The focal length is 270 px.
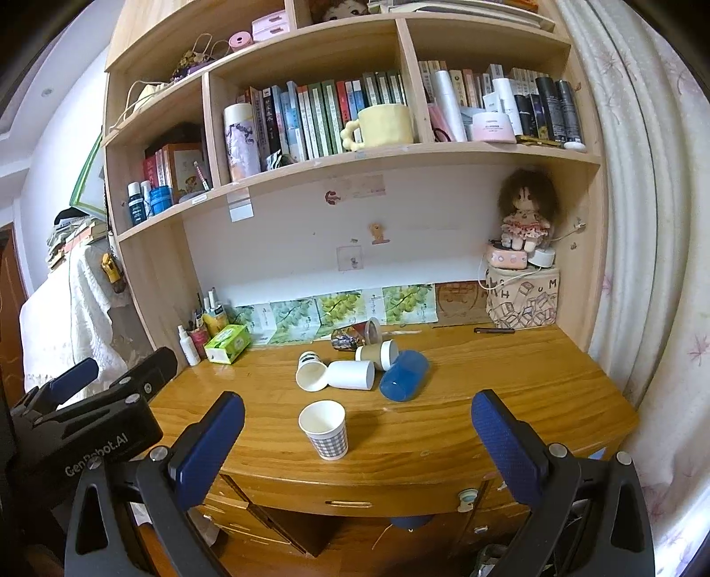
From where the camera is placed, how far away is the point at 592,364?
45.4 centimetres

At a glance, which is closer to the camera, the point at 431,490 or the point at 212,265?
the point at 431,490

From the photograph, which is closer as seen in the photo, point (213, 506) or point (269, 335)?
point (213, 506)

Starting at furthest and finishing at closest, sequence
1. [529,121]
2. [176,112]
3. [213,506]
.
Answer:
[213,506] → [176,112] → [529,121]

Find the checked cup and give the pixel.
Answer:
(326, 428)

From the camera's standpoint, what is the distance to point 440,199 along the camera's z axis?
26.53 inches

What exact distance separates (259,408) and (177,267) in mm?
550

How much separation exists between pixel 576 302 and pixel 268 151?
81.4cm

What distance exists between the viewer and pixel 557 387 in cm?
43.4

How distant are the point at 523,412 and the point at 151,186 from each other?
1064 millimetres

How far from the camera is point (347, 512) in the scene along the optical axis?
43.2 centimetres

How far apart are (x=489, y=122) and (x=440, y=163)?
28.9cm

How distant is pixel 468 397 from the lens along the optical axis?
1.572 ft

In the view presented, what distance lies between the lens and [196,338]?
0.749m

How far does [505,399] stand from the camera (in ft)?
1.478

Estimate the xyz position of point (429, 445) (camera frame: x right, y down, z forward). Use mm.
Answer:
(113, 215, 398)

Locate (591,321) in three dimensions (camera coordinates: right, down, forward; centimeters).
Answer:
(54.5, 1.9, 47.2)

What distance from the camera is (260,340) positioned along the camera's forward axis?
2.751ft
